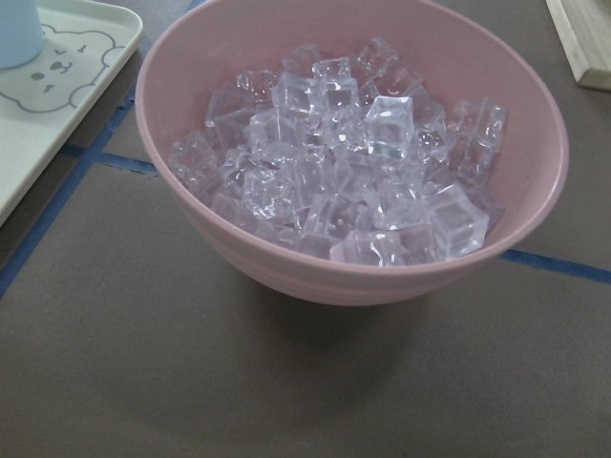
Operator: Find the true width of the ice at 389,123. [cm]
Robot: roughly 2.4 cm
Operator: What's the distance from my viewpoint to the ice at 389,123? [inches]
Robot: roughly 9.1 in
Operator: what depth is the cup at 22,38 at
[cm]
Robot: roughly 32.6 cm
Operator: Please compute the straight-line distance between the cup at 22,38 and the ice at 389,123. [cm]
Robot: roughly 28.4 cm
